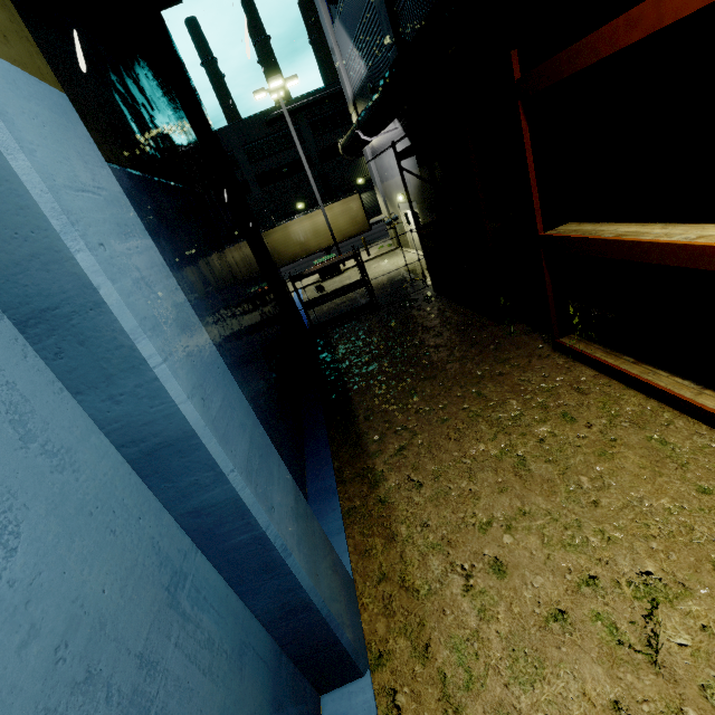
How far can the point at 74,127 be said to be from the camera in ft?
7.07

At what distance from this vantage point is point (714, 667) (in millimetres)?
2652

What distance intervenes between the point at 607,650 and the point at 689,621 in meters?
0.70

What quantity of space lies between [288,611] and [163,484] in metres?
1.53

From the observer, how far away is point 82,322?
6.03 ft

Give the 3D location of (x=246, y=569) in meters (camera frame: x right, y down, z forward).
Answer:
(-0.82, 1.56, 2.63)

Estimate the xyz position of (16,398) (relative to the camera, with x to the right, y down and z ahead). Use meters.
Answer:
(-1.57, 0.19, 1.64)

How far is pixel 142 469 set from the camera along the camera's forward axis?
2195mm

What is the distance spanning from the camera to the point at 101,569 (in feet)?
5.58

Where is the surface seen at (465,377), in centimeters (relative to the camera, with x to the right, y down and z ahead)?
(216, 39, 716)

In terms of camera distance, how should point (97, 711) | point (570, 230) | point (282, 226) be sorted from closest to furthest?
point (97, 711), point (570, 230), point (282, 226)

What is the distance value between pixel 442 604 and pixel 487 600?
451mm

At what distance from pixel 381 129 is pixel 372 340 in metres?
8.40

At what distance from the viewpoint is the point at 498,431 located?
18.1ft

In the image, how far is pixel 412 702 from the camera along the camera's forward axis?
310 cm

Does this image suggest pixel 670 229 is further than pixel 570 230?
No

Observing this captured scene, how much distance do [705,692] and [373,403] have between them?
5.59 metres

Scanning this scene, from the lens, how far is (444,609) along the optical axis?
3.64 meters

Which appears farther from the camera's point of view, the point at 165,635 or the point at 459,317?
the point at 459,317

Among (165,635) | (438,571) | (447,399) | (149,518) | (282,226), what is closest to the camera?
(165,635)

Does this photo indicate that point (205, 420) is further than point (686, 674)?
No

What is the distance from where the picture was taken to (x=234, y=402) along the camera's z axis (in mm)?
2846

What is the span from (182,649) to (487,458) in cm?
425
